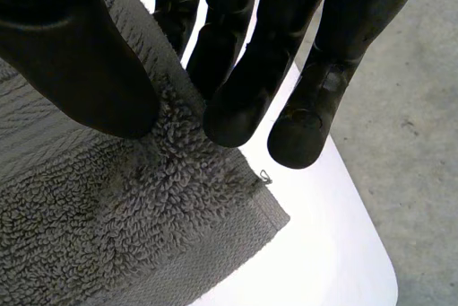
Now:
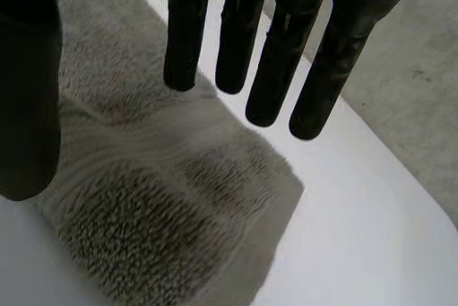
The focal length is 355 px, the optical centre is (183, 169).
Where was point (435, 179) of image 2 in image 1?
[393, 234]
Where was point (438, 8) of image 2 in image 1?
[447, 61]
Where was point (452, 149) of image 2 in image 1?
[418, 210]
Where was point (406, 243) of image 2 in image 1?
[327, 303]
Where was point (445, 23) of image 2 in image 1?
[449, 79]
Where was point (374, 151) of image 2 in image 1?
[338, 192]
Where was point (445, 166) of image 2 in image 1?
[406, 224]
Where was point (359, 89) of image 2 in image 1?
[345, 122]
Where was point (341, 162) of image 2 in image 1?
[289, 202]
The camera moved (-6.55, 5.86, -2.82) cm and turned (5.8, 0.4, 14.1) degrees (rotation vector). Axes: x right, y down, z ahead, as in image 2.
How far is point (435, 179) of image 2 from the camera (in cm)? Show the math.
In image 1: (393, 234)
Lens distortion: small
Corrected for the turn = (393, 234) rotated by (-5.8, -0.4, -14.1) degrees = (407, 217)
Disparity in y = 217 - 179 = 38 px
Pixels from centre = 217 - 169 = 48 px
Depth = (focal length * move down - pixels from centre * move ahead) / disparity = (355 * 5.86 - 48 * (-2.82)) / 38 = (2080.3 - (-135.36)) / 38 = 2215.66 / 38 = 58.3 cm
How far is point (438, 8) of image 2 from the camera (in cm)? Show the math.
In image 1: (447, 61)
Lens distortion: too large to triangulate
Estimated depth ≈ 51.5 cm
